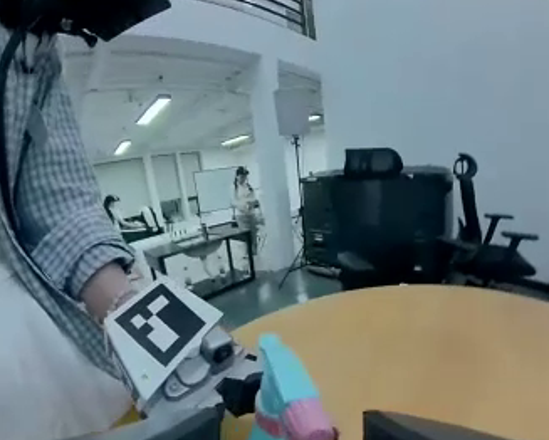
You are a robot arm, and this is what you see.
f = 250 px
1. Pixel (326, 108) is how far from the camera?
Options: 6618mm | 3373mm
3373mm
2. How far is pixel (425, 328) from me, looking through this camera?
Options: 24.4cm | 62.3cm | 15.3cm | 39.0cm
39.0cm
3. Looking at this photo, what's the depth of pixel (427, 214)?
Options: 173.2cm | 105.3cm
173.2cm
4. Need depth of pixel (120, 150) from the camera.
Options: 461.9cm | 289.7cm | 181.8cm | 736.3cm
461.9cm
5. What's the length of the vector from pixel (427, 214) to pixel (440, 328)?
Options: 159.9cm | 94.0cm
159.9cm
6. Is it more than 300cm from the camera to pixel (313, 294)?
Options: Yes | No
No
